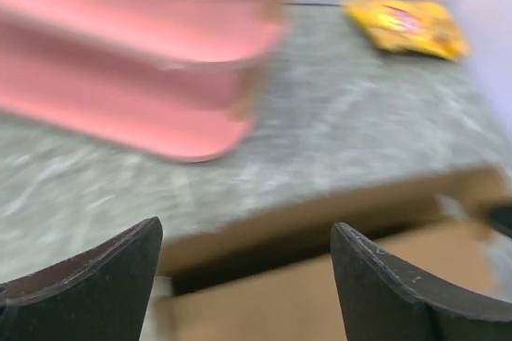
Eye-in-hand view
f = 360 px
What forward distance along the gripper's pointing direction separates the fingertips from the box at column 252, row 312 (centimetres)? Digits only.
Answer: 0.6
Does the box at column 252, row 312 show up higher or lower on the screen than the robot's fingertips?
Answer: lower
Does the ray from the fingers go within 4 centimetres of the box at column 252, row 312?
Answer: no
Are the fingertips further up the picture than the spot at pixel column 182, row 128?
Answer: no
